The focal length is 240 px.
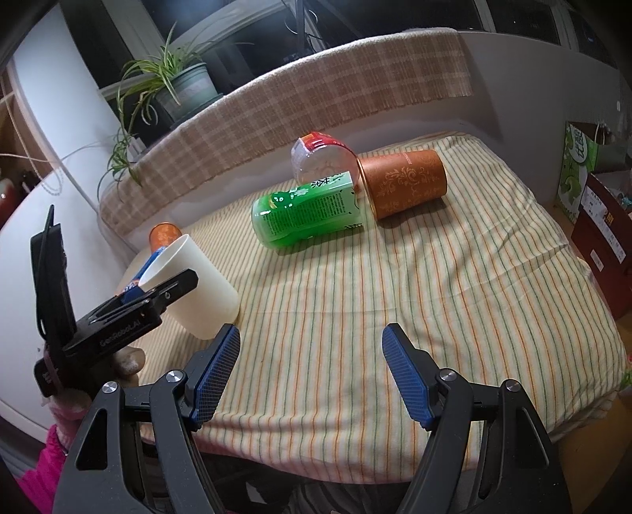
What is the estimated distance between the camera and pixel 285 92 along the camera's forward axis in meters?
0.314

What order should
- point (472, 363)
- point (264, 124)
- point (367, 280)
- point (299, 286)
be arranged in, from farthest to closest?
point (264, 124) → point (299, 286) → point (367, 280) → point (472, 363)

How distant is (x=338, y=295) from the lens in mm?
219

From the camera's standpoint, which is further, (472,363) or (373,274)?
(373,274)

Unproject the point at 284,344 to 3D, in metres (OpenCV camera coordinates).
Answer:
(-0.024, 0.073, 0.208)

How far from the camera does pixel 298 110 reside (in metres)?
0.338

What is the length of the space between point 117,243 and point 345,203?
694mm

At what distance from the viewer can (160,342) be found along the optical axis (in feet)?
0.911

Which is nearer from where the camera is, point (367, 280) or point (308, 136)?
point (367, 280)

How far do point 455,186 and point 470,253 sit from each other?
4.05 inches

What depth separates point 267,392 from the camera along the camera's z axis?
0.597ft

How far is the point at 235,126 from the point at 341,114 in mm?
181

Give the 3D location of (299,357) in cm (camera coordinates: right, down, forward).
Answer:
(-1.0, 7.9, 19.4)

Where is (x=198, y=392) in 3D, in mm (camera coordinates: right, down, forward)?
(-37, 42, 66)

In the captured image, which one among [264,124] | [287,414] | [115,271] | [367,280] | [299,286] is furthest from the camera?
[115,271]

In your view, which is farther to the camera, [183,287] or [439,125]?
[439,125]

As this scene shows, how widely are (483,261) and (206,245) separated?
396 mm

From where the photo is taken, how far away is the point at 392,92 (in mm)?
302

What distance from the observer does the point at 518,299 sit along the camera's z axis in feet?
0.450

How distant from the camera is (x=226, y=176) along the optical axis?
1.438ft

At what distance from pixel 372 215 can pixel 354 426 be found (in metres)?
0.218

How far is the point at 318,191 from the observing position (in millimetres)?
241

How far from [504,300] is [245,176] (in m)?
0.449
